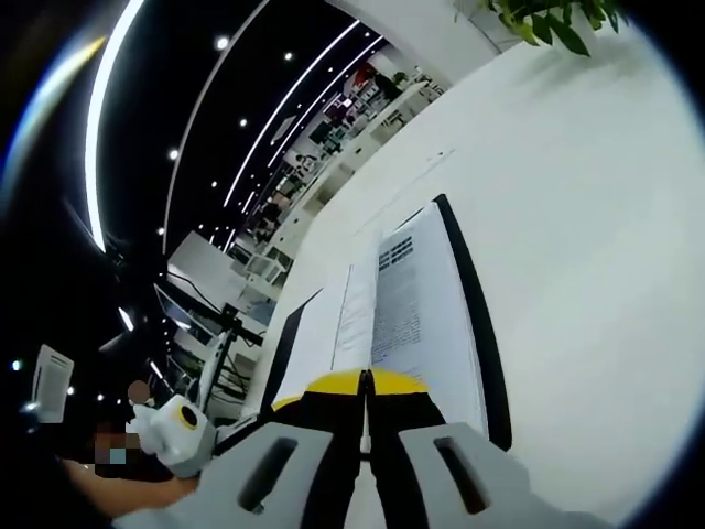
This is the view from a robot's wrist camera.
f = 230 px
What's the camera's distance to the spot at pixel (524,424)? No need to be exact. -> 0.1 metres
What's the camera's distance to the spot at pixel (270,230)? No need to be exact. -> 5.4 metres
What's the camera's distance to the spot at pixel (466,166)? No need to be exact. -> 0.3 metres
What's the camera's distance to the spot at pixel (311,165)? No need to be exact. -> 5.7 metres
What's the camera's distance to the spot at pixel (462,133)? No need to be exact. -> 0.4 metres
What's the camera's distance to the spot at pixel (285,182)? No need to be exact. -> 5.6 metres
